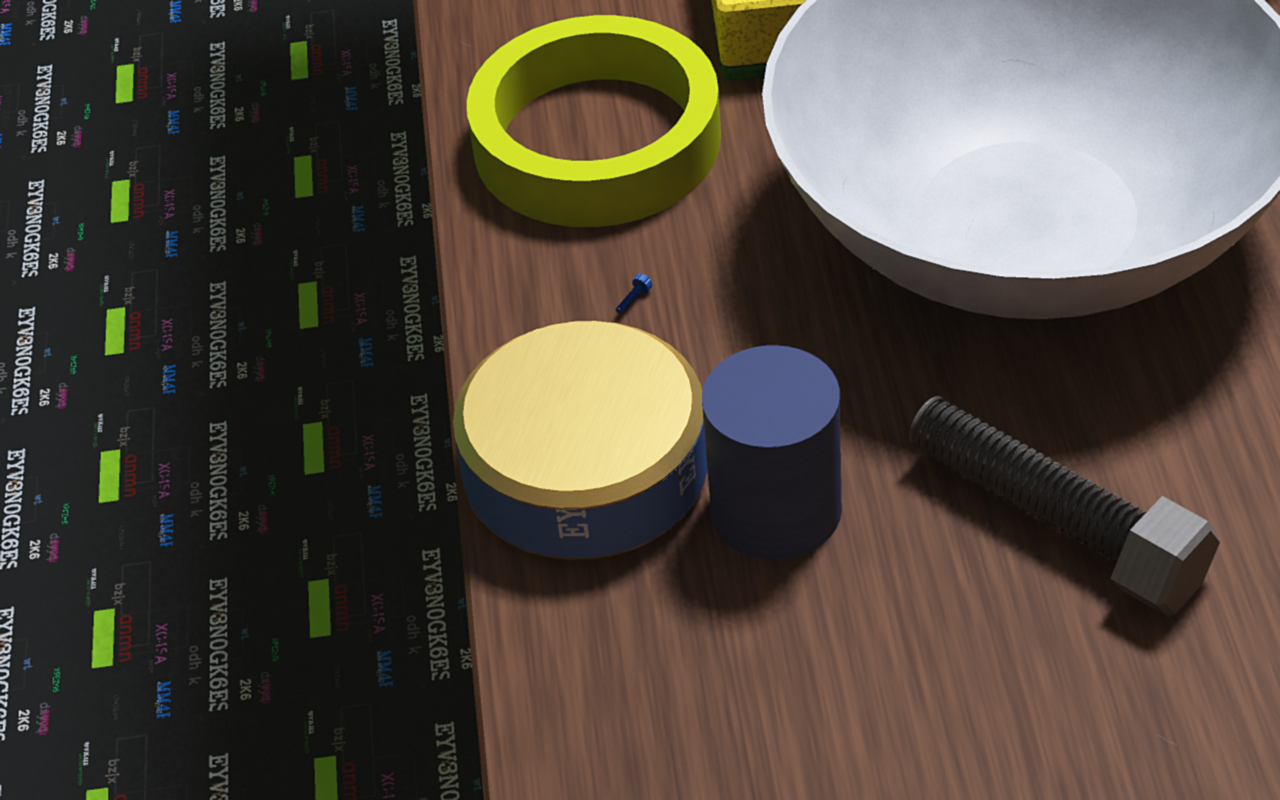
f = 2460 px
Operator: The can located at (581, 440) is how far from the bowl located at (1031, 141)? No need to be exact. Say it as you would aloud.
Robot: Nine inches
Operator: Point (410, 159) is how far from the cylinder located at (773, 451)? No need to be exact. Say it as you would aloud.
Robot: Fifty-two inches
Operator: Point (688, 139) is how far from point (1188, 41)? No need to be exact. Say it as you would aloud.
Robot: Eight inches
Operator: Point (454, 591) is how far from point (608, 495)? No need to be exact. Say it as you would aloud.
Robot: Thirty-seven inches
Operator: Point (966, 200) is how far from point (857, 376)? No need to be exact. Say it as you would aloud.
Robot: Four inches
Operator: Which is the more distant of the bowl located at (1031, 141) and the can located at (581, 440)?
Robot: The bowl
Operator: depth of the cylinder located at (773, 451)
No need to be exact. Say it as you would aloud.
Robot: Thirty-one inches
Operator: Which is further into the scene, point (1188, 41) or point (454, 591)?
Robot: Point (454, 591)
